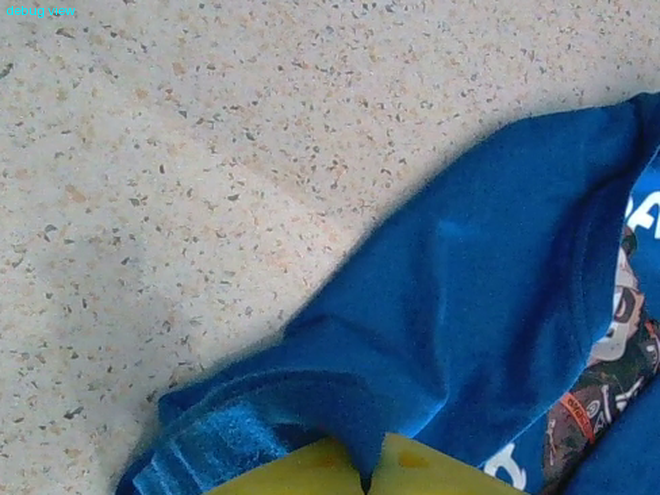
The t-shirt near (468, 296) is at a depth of 9 inches.
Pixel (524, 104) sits 11 inches from the camera.
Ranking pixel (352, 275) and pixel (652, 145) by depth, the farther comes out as pixel (652, 145).
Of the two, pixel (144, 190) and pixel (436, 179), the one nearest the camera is pixel (144, 190).
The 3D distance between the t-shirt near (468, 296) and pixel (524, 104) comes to 4 inches.
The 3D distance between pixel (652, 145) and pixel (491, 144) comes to 3 inches.
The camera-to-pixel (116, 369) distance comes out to 8 inches.
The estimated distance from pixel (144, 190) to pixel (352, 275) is 4 inches.
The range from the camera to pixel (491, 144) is 10 inches.
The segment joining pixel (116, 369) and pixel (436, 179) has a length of 6 inches.
